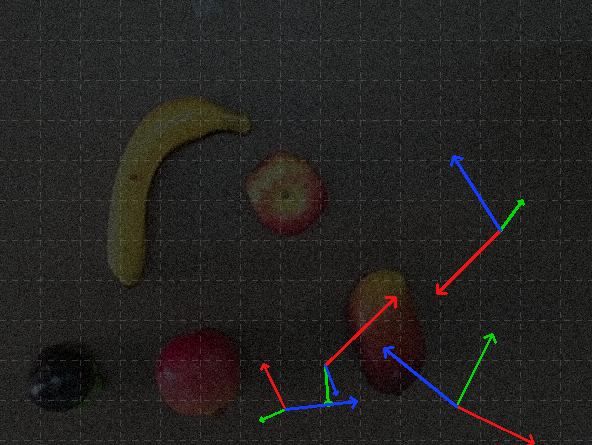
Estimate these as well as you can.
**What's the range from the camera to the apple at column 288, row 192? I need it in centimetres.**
50.3cm

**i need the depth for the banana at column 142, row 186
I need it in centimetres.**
52.7cm

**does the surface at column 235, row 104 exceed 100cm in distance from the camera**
no

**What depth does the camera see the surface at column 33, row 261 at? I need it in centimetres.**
56.1cm

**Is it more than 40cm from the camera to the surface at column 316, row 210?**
yes

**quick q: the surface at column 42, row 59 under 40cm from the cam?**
no

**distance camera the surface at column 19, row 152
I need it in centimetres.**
54.3cm

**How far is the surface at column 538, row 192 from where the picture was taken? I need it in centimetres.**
57.7cm

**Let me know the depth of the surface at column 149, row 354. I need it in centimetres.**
58.5cm

